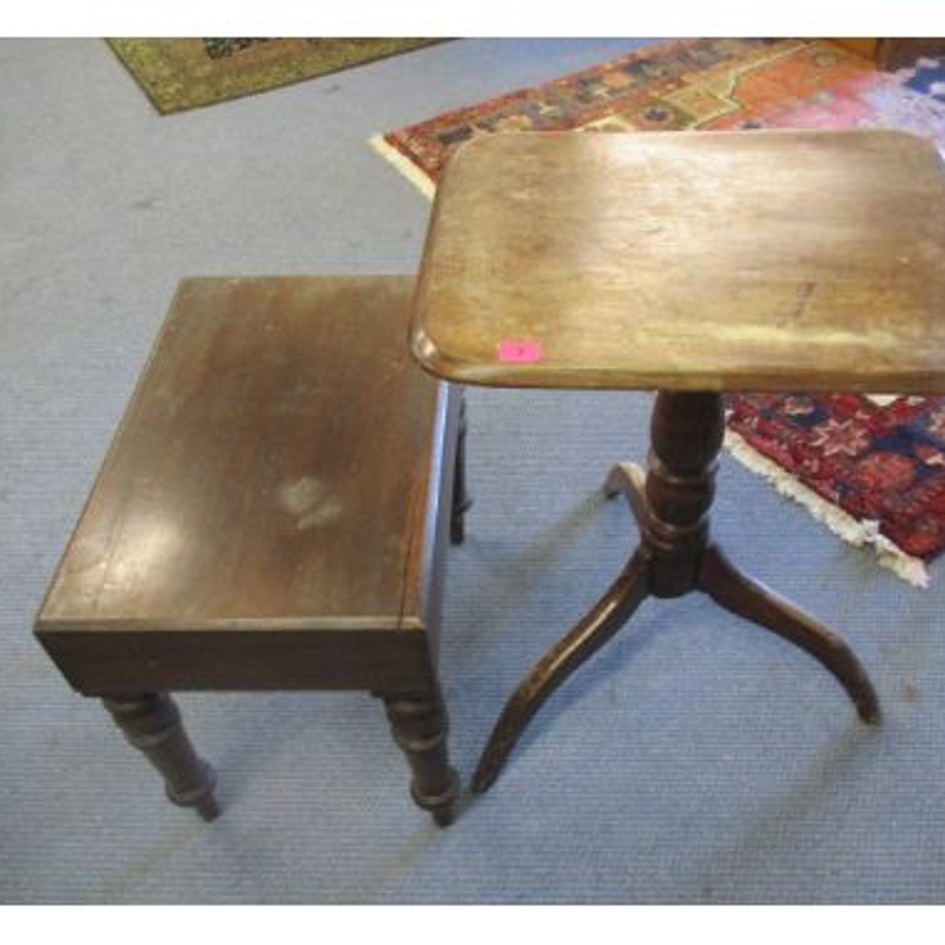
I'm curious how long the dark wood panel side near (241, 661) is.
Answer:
36.6 centimetres
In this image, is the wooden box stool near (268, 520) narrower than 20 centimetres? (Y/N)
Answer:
N
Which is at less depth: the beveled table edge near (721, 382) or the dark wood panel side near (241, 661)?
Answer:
the beveled table edge
